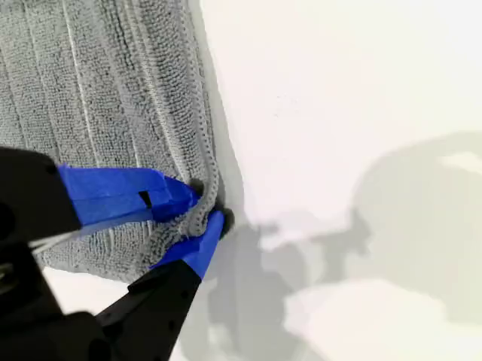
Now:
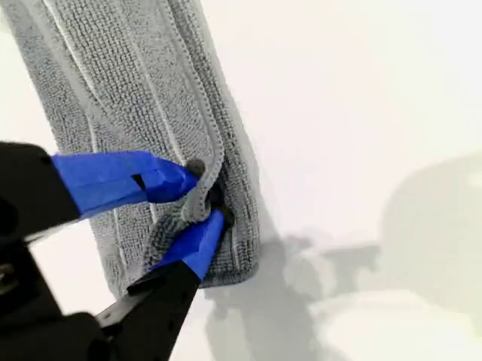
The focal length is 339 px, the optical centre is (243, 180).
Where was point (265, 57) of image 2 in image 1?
out of view
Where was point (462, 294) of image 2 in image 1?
[317, 173]
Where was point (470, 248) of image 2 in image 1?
[320, 125]
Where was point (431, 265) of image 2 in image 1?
[290, 147]
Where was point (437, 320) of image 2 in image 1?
[299, 204]
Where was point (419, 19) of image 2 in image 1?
out of view
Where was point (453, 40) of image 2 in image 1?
out of view
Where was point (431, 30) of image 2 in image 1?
out of view
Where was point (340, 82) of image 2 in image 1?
out of view
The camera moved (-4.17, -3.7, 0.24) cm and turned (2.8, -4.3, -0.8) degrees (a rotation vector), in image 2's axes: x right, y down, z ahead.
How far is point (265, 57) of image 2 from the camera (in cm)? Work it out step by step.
Match in image 1: out of view, so can't triangulate
Estimated depth ~ 13.7 cm
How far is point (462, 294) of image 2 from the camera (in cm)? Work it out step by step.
Match in image 1: (317, 173)
Lens distortion: small
Corrected for the turn = (317, 173) rotated by (-2.8, 4.3, 0.8) degrees = (344, 191)
Shift in x = 344 - 462 = -118 px
Pixels from centre = 344 - 243 = 101 px
Depth = (focal length * move right - pixels from centre * move ahead) / shift = (339 * (-4.17) - 101 * 0.24) / (-118) = (-1413.63 - 24.24) / (-118) = -1437.87 / (-118) = 12.2 cm
